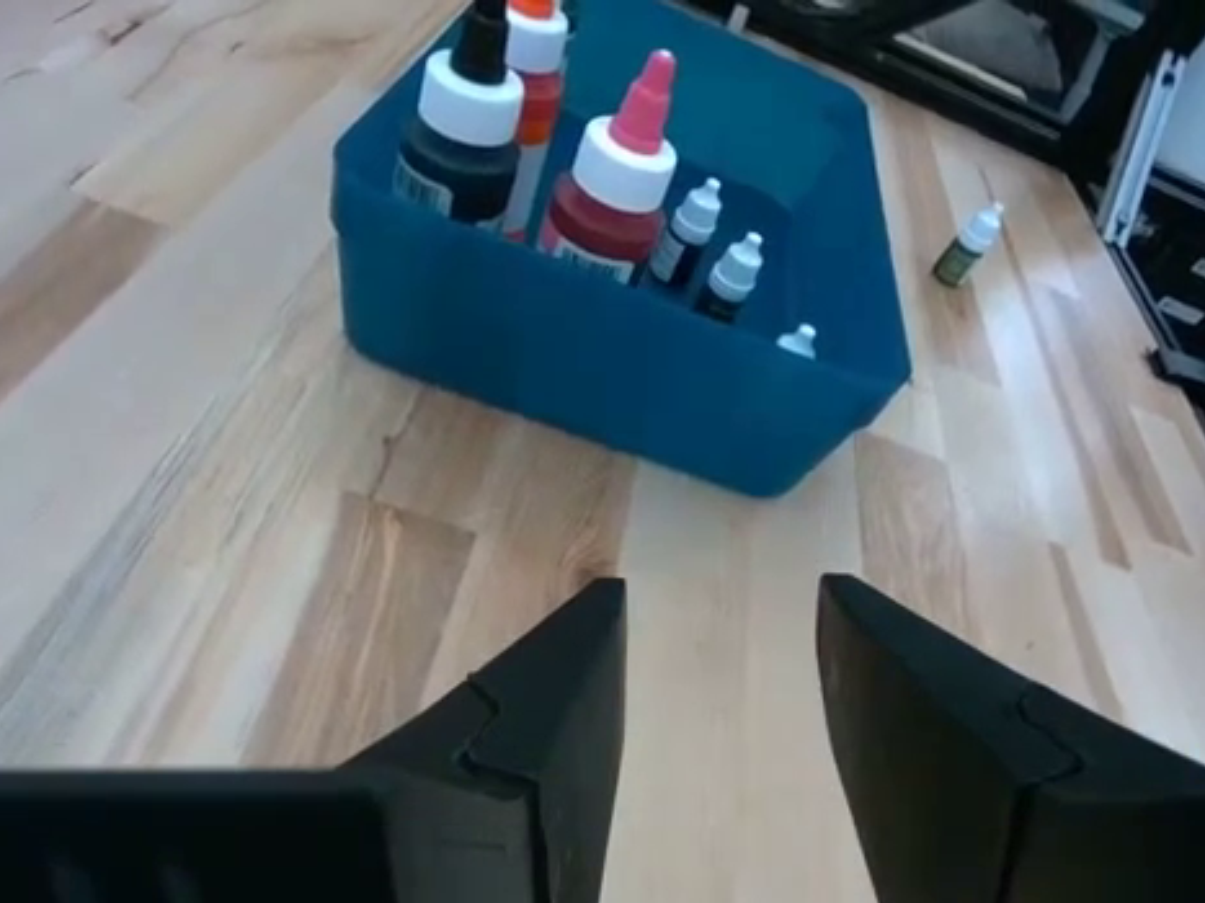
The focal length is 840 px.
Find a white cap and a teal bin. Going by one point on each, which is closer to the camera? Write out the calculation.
White cap: at (473, 112), depth: about 22.8 cm
Teal bin: at (587, 352), depth: about 26.4 cm
Compare the depths: 22.8 < 26.4
Answer: white cap
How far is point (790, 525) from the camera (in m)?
0.30
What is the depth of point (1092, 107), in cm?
68.6
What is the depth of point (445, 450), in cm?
26.9
